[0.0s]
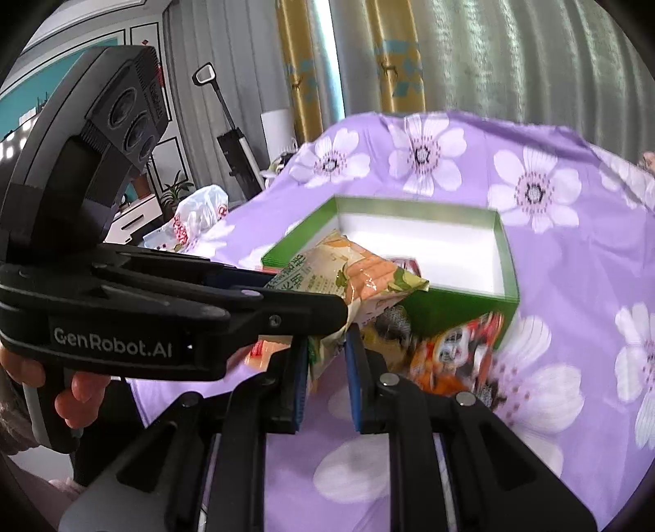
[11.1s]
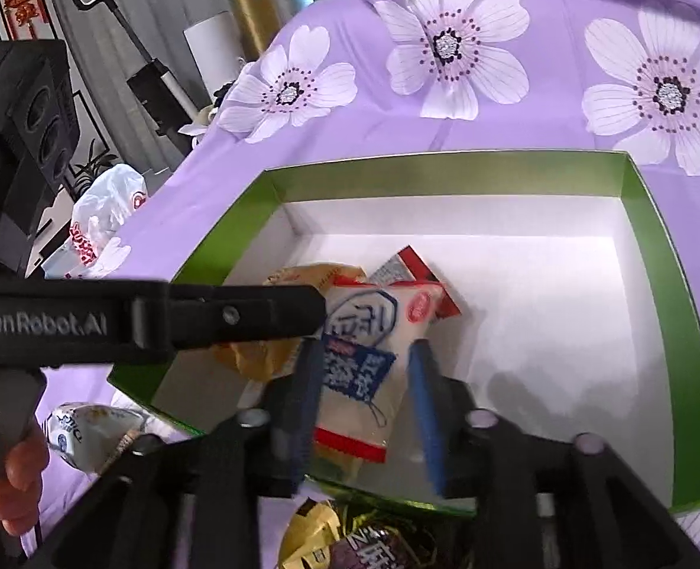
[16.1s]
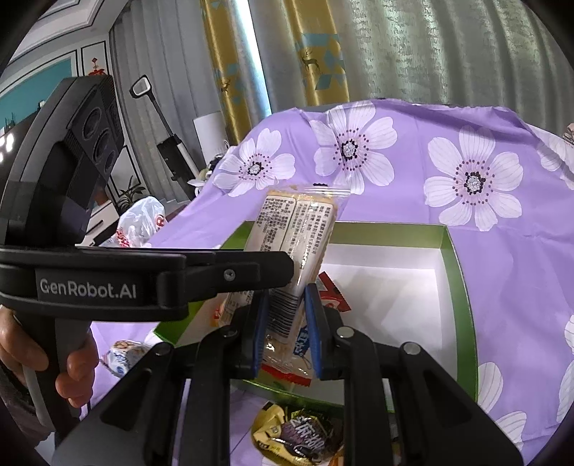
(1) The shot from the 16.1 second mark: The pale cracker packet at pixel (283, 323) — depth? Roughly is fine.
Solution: It's 4 inches away.
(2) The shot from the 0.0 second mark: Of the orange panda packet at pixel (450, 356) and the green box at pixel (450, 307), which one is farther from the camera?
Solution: That's the green box.
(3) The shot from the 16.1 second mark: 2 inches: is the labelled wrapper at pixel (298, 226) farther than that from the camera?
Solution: Yes.
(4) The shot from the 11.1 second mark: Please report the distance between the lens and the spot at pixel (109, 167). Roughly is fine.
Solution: 75 inches, roughly.
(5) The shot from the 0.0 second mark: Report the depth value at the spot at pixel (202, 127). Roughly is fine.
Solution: Estimated at 66 inches.
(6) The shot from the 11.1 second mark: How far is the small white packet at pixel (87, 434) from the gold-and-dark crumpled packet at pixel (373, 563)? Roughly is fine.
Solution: 8 inches or so.
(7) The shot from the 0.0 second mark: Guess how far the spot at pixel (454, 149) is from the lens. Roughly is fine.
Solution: Close to 20 inches.
